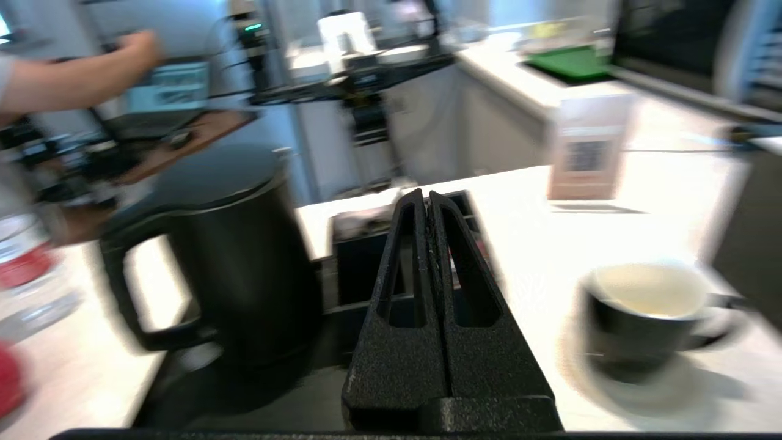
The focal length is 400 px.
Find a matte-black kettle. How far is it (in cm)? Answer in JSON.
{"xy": [218, 206], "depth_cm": 32.1}
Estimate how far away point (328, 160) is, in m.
1.75
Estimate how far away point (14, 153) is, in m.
1.15
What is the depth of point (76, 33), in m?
1.42
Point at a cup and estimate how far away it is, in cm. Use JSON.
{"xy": [650, 298], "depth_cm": 34.5}
